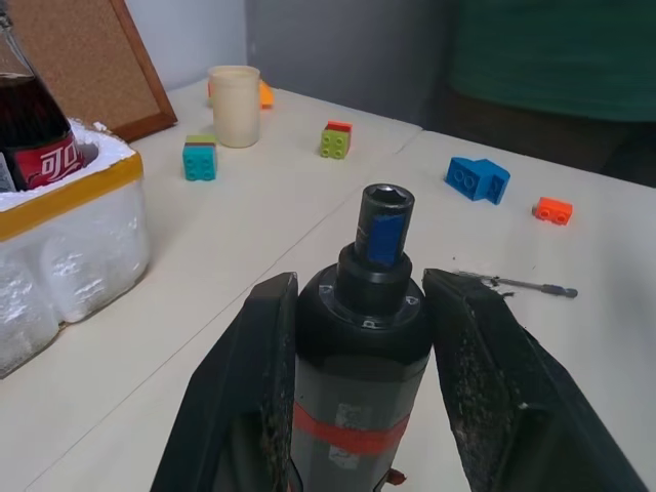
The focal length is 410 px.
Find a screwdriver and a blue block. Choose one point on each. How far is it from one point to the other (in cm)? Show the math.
Screwdriver: at (551, 289), depth ≈ 32.6 cm
Blue block: at (199, 158), depth ≈ 42.8 cm
Offset across the image ≈ 34.4 cm
Depth offset = 42.8 - 32.6 = 10.2 cm
Distance = √(offset across the image² + depth offset²) = √(34.4² + 10.2²) = 35.9 cm
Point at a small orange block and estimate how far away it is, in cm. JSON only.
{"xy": [555, 210], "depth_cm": 41.3}
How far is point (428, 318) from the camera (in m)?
0.089
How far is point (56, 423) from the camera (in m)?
0.219
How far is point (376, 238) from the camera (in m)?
0.080
